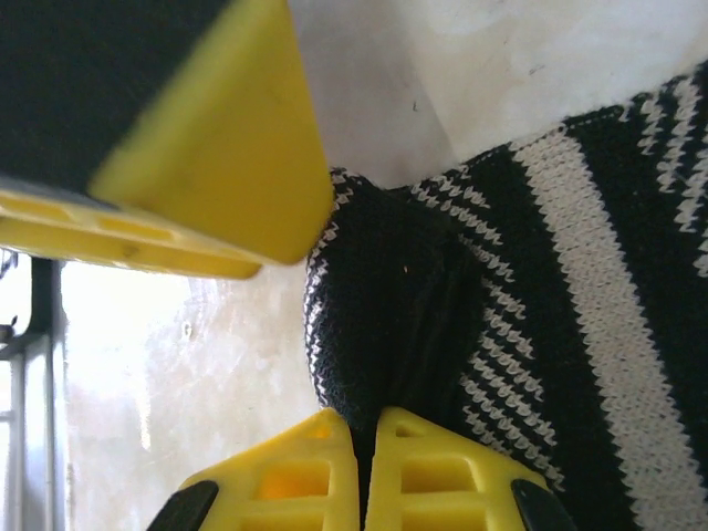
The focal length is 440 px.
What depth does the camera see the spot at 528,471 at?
About 67 mm
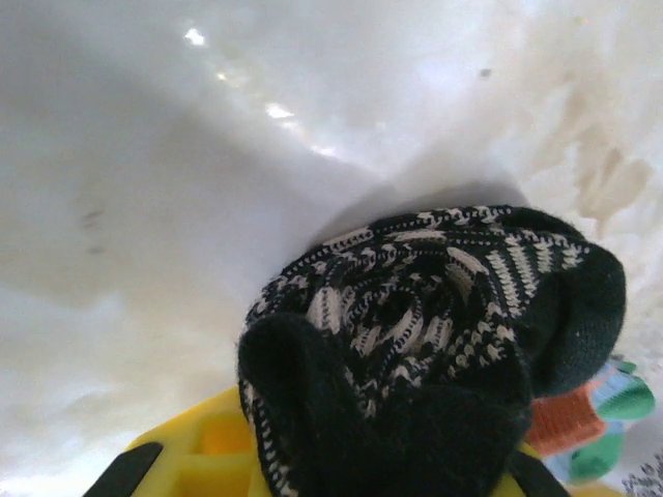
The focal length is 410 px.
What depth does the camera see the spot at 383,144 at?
About 83 mm
